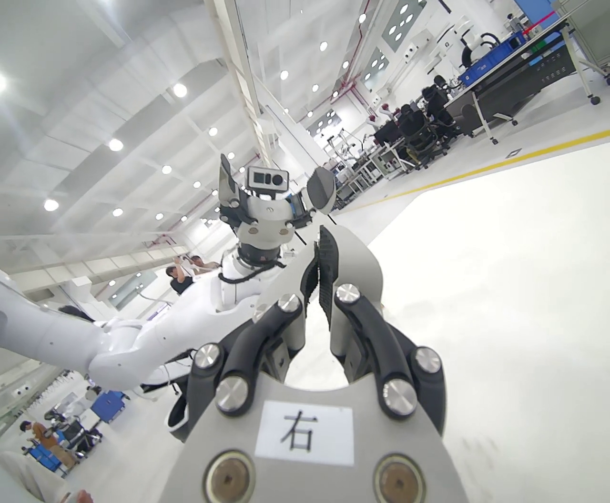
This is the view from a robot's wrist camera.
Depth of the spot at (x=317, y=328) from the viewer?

47.2 cm

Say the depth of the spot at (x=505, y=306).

20.8 cm

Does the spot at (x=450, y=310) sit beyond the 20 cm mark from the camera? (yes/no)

Yes

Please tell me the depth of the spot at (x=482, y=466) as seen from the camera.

12.8 cm

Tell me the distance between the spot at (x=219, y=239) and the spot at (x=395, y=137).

490.2 cm

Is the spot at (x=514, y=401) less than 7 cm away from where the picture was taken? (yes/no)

No

